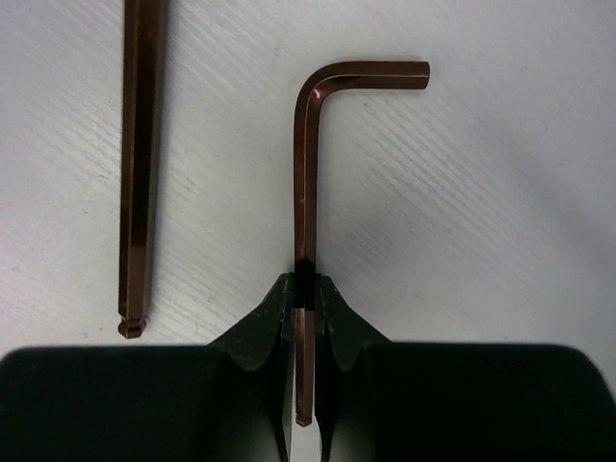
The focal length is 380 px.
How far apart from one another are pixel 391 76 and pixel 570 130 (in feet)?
0.212

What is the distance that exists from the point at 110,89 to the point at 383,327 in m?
0.136

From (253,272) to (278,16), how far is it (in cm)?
9.0

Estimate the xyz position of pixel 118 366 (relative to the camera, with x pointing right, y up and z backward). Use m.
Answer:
(-0.016, -0.012, -0.033)

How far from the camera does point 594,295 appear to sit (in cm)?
15.5

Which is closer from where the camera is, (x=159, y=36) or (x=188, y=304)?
(x=159, y=36)

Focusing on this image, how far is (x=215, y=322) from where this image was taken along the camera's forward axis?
0.532ft

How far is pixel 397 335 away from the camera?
0.542ft

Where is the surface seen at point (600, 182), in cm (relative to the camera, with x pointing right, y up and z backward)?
(10.5, 1.7, -13.3)

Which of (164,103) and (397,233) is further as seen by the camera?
(397,233)

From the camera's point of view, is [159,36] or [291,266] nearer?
[159,36]

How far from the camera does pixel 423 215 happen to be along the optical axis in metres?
0.139

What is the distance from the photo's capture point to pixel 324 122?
0.405 ft

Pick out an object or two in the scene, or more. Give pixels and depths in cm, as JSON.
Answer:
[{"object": "long hex key", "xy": [138, 164], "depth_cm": 12.5}, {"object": "short hex key", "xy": [308, 144], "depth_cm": 12.5}]

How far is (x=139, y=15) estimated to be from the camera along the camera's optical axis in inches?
4.09

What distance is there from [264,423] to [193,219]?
0.294 feet

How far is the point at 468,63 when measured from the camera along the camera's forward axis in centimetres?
11.5

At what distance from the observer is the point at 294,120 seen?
0.123 m
